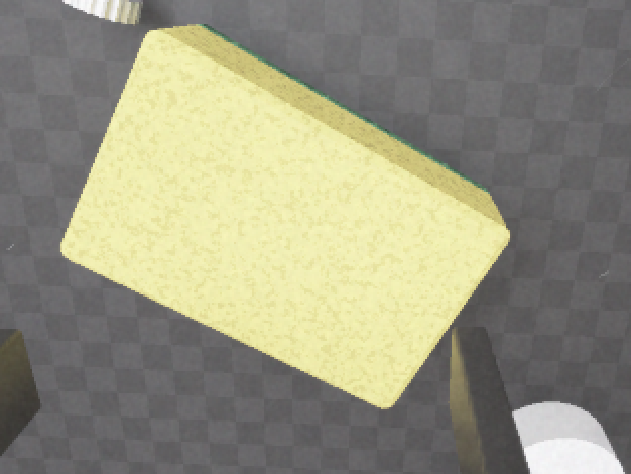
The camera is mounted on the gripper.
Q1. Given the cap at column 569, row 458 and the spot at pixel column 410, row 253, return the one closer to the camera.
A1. spot at pixel column 410, row 253

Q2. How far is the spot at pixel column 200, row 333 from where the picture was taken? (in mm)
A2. 213

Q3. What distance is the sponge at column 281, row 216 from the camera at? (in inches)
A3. 6.0

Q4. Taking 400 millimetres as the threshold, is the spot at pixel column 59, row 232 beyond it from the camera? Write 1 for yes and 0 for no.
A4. 0

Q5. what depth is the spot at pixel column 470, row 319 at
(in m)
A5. 0.200

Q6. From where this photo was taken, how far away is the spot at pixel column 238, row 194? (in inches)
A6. 6.0

